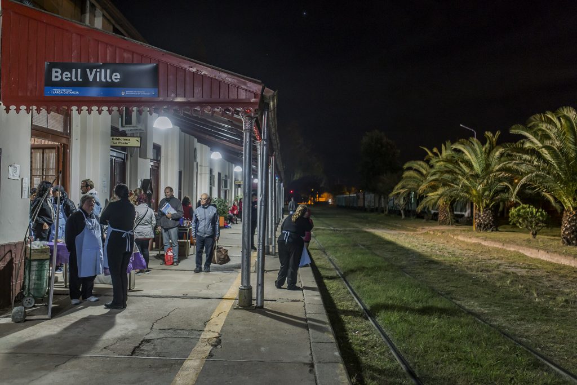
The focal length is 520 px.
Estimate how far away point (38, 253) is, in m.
7.359
